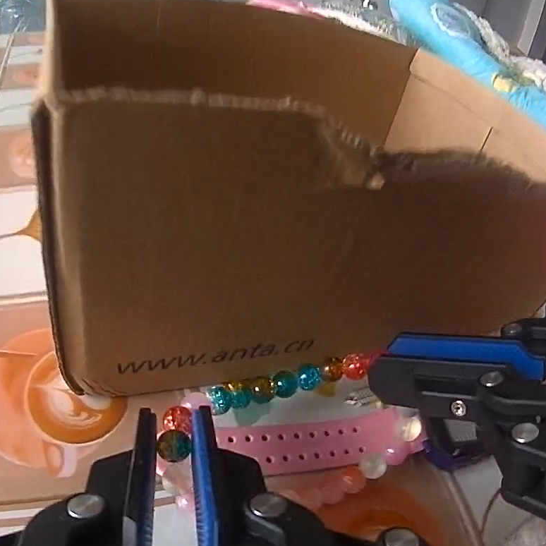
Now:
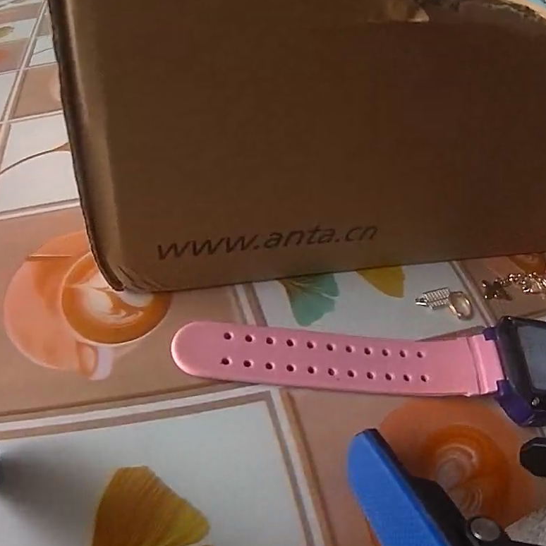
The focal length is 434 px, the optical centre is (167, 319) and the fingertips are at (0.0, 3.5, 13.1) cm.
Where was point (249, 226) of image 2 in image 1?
[200, 347]
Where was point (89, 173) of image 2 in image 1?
[63, 312]
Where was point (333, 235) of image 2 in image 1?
[273, 349]
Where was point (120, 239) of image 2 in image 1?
[86, 361]
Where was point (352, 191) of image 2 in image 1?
[294, 314]
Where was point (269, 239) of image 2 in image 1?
[216, 356]
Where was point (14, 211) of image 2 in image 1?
out of view
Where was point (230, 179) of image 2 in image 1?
[186, 311]
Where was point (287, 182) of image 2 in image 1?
[236, 311]
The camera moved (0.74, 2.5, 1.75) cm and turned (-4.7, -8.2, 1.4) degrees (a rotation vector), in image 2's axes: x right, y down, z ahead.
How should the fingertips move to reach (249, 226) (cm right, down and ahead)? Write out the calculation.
In image 1: (200, 347)
Lens distortion: small
Corrected for the turn = (200, 347) rotated by (4.7, 8.2, -1.4) degrees = (264, 310)
Parallax in y = 310 - 226 = 84 px
Pixels from centre = 310 - 319 = -9 px
Depth = (focal length * move down - pixels from centre * move ahead) / parallax = (434 * 2.5 - (-9) * 1.75) / 84 = (1085 - (-15.75)) / 84 = 1100.75 / 84 = 13.1 cm
Right of the camera: about 2.6 cm
Down from the camera: about -2.9 cm
From the fingertips = (right, down, depth) - fingertips = (2.6, -2.9, 13.1) - (0.0, 3.5, 13.1) = (2.6, -6.4, 0.0) cm
Between the fingers? no
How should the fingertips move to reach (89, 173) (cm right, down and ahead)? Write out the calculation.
In image 1: (63, 312)
Lens distortion: small
Corrected for the turn = (63, 312) rotated by (4.7, 8.2, -1.4) degrees = (126, 279)
Parallax in y = 279 - 173 = 106 px
Pixels from centre = 279 - 319 = -40 px
Depth = (focal length * move down - pixels from centre * move ahead) / parallax = (434 * 2.5 - (-40) * 1.75) / 106 = (1085 - (-70)) / 106 = 1155 / 106 = 10.9 cm
Right of the camera: about -2.0 cm
Down from the camera: about -3.8 cm
From the fingertips = (right, down, depth) - fingertips = (-2.0, -3.8, 10.9) - (0.0, 3.5, 13.1) = (-2.0, -7.3, -2.2) cm
Between the fingers? no
